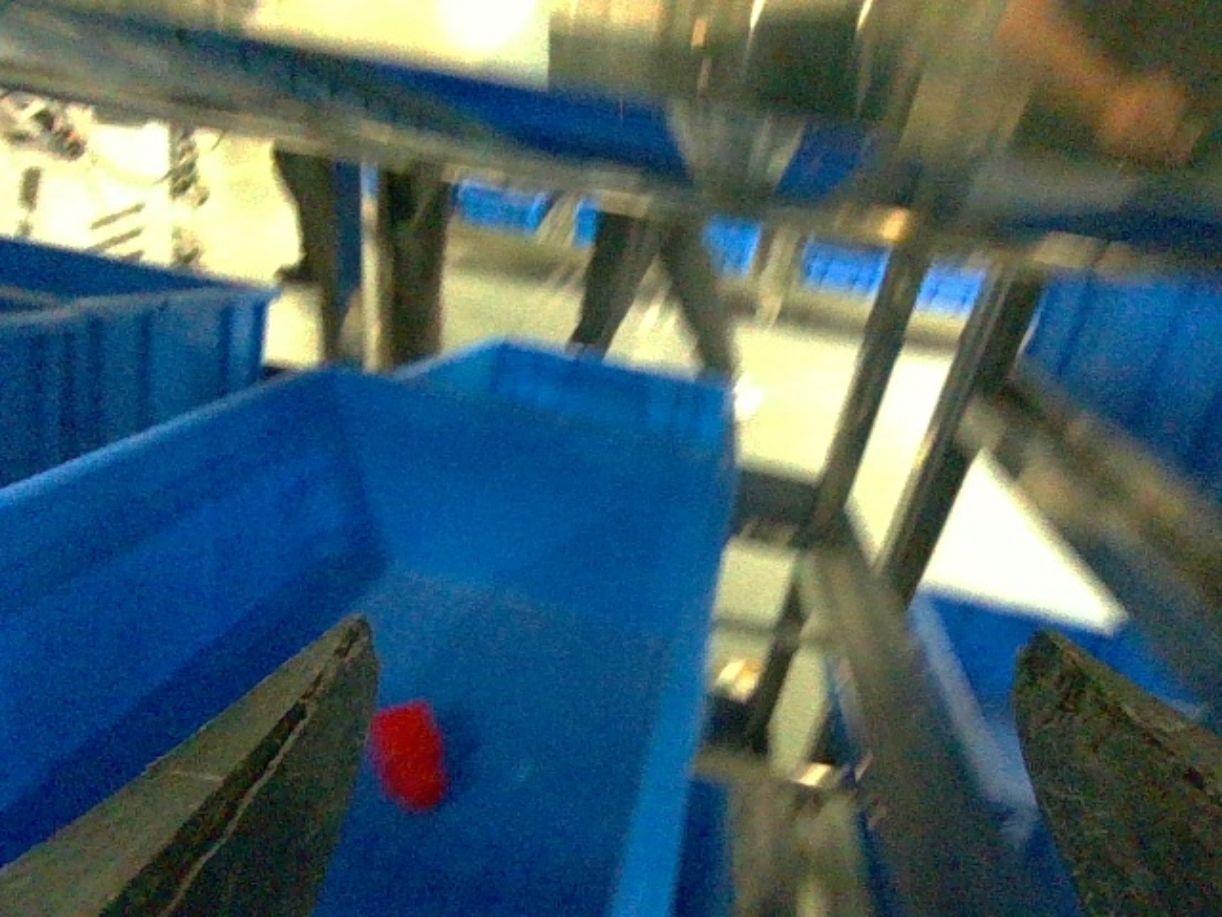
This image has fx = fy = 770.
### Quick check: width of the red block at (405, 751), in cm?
4.2 centimeters

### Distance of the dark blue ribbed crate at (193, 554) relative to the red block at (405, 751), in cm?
18.3 centimeters

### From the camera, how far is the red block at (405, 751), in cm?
42.7 centimeters

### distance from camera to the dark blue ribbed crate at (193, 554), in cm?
46.9 centimeters

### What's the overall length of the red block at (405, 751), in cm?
5.9 centimeters

